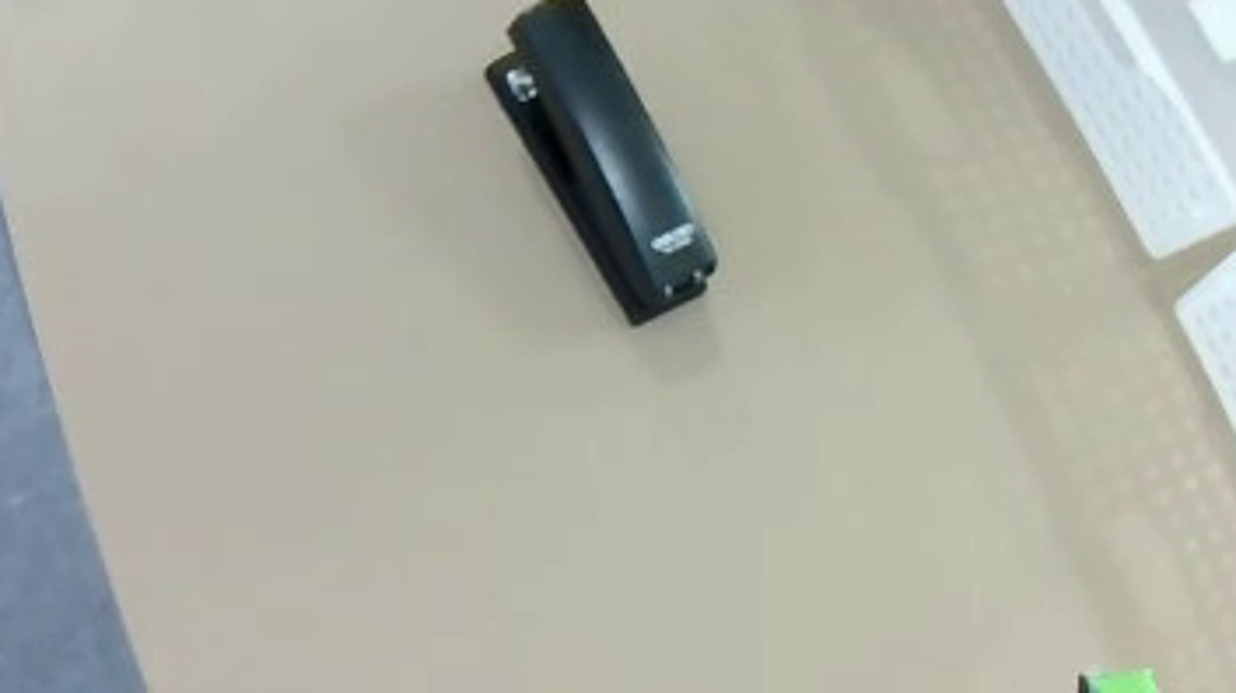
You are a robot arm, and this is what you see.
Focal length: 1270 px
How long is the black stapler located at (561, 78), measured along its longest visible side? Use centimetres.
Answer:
11.7 centimetres
